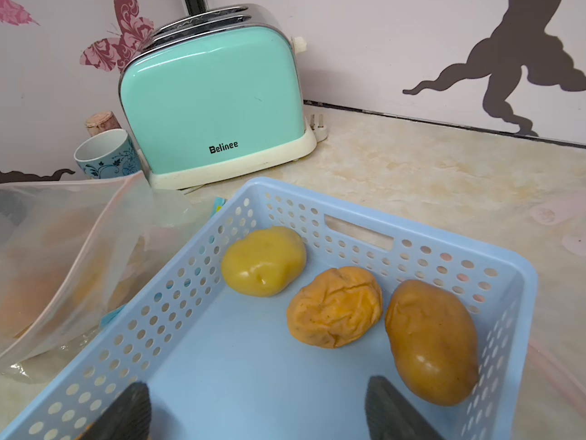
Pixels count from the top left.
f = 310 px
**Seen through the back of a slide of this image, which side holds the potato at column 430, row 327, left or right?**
left

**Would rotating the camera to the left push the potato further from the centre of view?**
yes

